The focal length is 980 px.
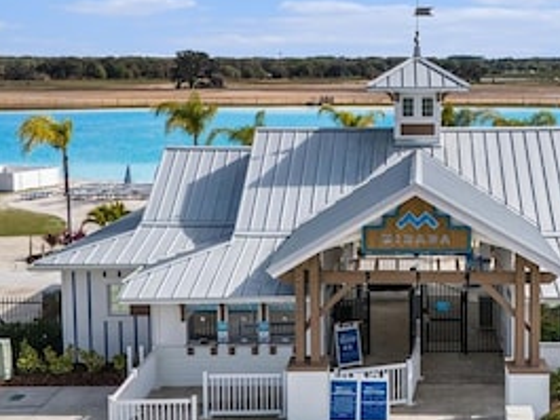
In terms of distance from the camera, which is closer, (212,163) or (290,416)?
(290,416)

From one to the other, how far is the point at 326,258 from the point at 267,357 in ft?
7.91

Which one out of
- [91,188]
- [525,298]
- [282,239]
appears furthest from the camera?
[91,188]

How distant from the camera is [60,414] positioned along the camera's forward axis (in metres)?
19.6

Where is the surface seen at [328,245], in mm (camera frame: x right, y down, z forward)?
(862, 632, 17265)

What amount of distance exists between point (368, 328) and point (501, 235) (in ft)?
21.0

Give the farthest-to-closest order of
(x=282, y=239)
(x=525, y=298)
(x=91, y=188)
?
(x=91, y=188) → (x=282, y=239) → (x=525, y=298)

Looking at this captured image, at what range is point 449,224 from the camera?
17.3m

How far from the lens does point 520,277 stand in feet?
57.3

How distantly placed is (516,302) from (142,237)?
8.83 meters

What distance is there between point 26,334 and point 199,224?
15.0 feet

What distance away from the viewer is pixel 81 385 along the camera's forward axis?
840 inches

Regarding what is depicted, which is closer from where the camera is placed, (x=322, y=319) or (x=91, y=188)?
(x=322, y=319)

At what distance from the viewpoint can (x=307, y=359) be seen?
18.3 m

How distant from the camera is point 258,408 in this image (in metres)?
19.0

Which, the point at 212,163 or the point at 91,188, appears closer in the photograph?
the point at 212,163

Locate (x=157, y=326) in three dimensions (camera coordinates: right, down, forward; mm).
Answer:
(-2474, 2376, 20652)

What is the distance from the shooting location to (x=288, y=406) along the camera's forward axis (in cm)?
1815

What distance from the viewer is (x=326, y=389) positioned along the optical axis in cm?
1801

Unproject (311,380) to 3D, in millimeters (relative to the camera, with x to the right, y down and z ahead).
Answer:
(593, 3113, 18003)

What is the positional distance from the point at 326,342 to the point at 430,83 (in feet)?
21.4

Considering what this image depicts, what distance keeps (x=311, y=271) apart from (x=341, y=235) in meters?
1.25

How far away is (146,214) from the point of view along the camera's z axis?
23.0 m
